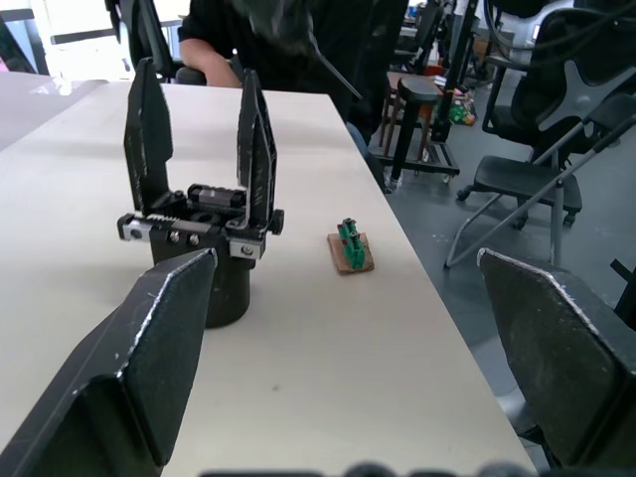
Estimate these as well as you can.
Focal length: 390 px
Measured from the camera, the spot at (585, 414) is 64 mm away.
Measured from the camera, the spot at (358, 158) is 486 mm away.
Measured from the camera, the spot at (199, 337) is 90 mm away.
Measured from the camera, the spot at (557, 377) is 70 mm away.
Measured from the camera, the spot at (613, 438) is 60 mm away.
